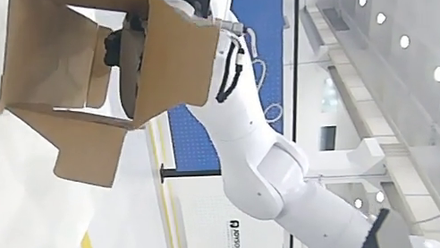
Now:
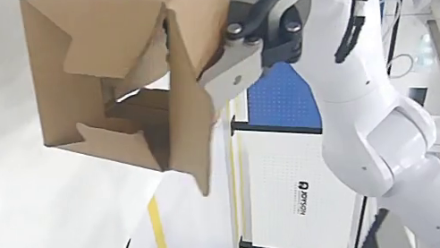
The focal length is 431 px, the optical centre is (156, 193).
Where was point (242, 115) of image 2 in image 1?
[170, 163]
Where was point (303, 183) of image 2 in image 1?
[234, 222]
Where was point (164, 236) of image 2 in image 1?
out of view
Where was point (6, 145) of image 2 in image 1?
out of view
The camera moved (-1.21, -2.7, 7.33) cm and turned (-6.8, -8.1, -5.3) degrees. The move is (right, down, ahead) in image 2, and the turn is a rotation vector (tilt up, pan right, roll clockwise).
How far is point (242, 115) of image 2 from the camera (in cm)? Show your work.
In image 1: (170, 163)
Lens distortion: small
With the camera's turn undone = (170, 163) rotated by (6.8, 8.1, 5.3) degrees = (238, 114)
Disparity in x = 238 - 242 = -4 px, too small to triangulate
Depth: about 353.3 cm
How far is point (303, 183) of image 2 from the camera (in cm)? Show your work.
In image 1: (234, 222)
Lens distortion: small
With the camera's turn undone = (234, 222) rotated by (6.8, 8.1, 5.3) degrees = (298, 181)
Disparity in x = 298 - 303 = -5 px, too small to triangulate
Depth: about 370.3 cm
